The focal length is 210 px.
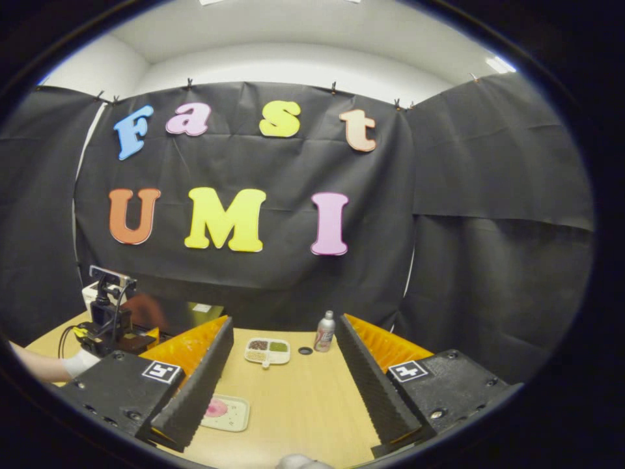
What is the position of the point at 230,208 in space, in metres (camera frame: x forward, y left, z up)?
(0.819, 0.339, 0.128)

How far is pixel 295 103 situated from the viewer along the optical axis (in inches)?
35.18

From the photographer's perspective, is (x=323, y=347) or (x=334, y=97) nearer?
(x=323, y=347)

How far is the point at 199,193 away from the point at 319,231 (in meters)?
0.557

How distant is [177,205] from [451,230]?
116.5cm

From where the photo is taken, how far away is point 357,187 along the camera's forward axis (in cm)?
89.2

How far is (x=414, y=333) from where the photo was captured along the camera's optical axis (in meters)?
0.784

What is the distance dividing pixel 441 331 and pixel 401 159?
3.017 feet

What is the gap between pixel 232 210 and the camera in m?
0.819

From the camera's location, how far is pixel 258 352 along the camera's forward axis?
603 mm

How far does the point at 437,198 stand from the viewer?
0.781 meters

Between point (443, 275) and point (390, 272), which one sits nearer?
point (443, 275)

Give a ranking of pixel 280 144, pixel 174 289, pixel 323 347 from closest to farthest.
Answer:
pixel 323 347 → pixel 174 289 → pixel 280 144

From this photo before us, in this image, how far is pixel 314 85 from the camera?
3.005ft

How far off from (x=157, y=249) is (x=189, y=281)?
0.733 ft

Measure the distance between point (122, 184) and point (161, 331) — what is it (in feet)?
2.869

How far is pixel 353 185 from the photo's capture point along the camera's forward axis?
89.4 centimetres

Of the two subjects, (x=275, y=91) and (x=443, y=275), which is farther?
(x=275, y=91)

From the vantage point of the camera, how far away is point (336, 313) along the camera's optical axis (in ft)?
2.927

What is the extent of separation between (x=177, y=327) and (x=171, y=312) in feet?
0.335

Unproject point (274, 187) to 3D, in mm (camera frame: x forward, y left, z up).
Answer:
(861, 159, 230)

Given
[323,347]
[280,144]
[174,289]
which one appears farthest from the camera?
[280,144]

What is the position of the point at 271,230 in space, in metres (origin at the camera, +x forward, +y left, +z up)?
(0.844, 0.169, 0.017)
